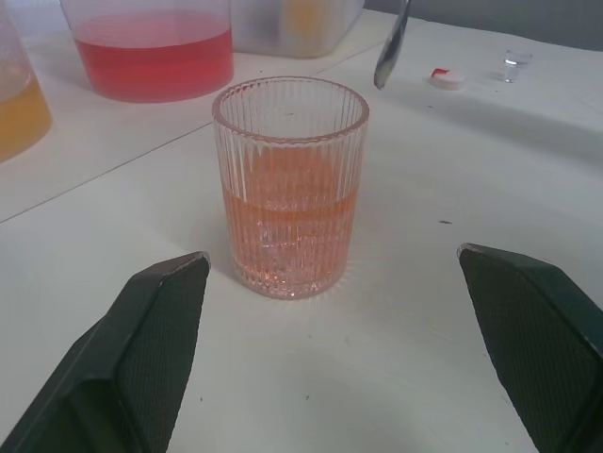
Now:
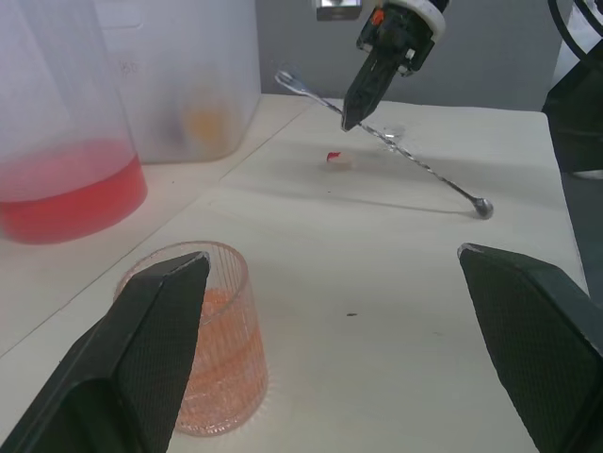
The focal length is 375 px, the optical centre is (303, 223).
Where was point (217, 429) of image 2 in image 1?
[286, 293]
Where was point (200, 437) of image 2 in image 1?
[265, 298]
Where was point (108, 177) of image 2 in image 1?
[200, 44]
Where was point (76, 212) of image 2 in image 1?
[163, 74]
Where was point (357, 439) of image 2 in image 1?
[443, 340]
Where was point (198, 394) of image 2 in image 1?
[281, 239]
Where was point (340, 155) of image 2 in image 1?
[448, 73]
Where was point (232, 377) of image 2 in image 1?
[321, 231]
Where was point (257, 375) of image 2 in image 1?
[342, 245]
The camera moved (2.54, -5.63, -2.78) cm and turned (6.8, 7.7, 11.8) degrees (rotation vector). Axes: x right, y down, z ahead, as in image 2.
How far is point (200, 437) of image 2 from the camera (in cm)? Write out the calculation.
In image 1: (265, 298)
Lens distortion: small
With the camera's turn undone = (265, 298) rotated by (-6.8, -7.7, -11.8) degrees = (233, 359)
Shift in y = 359 - 437 = -78 px
Pixels from centre = 359 - 223 = 136 px
Depth = (focal length * move down - pixels from centre * move ahead) / shift = (375 * (-5.63) - 136 * (-2.78)) / (-78) = (-2111.25 - (-378.08)) / (-78) = -1733.17 / (-78) = 22.2 cm
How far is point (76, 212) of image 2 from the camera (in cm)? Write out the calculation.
In image 1: (163, 74)
Lens distortion: small
With the camera's turn undone = (163, 74) rotated by (-6.8, -7.7, -11.8) degrees = (84, 153)
Shift in y = 153 - 212 = -59 px
Pixels from centre = 153 - 223 = -70 px
Depth = (focal length * move down - pixels from centre * move ahead) / shift = (375 * (-5.63) - (-70) * (-2.78)) / (-59) = (-2111.25 - 194.6) / (-59) = -2305.85 / (-59) = 39.1 cm
